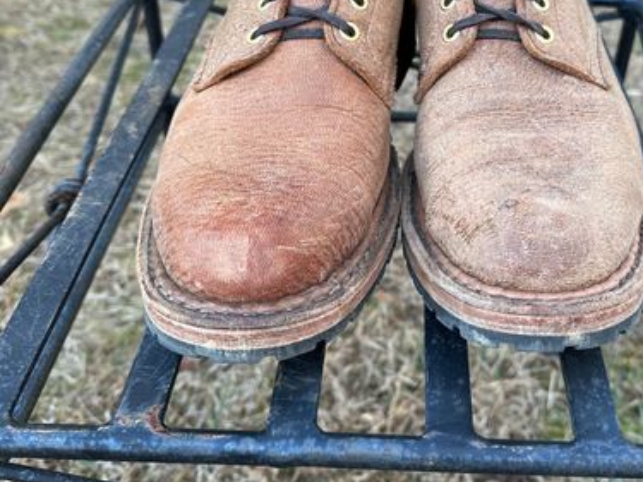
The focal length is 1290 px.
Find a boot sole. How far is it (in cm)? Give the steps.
Pixel: (268, 319)
Edges: (151, 330), (388, 261)
Apparent span = sqrt((388 - 151)^2 + (330 - 261)^2) = 247 px
Real span: about 10.3 cm
Distance from the camera = focal length * real span / apparent span = 1290 * 10.3 / 247 = 53.8 cm
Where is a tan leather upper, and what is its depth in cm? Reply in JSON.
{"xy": [294, 96], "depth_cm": 59.5}
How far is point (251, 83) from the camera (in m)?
0.610
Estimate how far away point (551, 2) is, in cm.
64.6
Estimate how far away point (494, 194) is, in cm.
55.6
